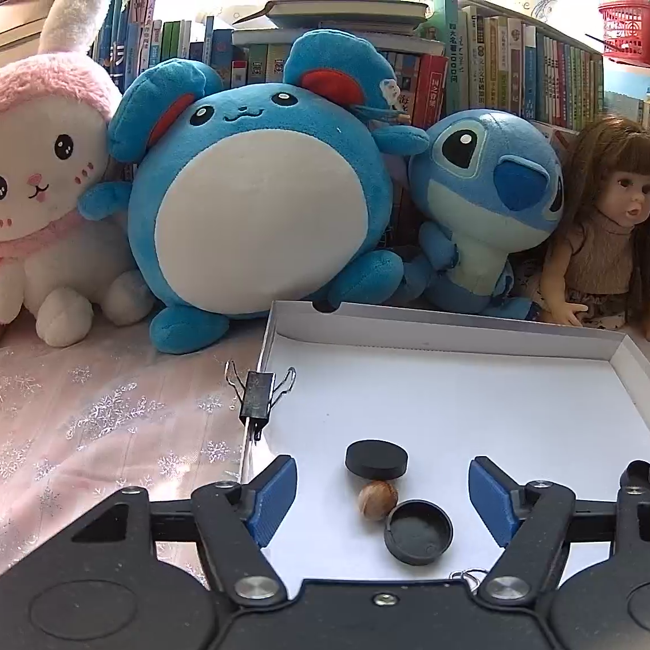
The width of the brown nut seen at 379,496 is 0.021m.
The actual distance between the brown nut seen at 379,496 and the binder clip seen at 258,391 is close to 0.082m.
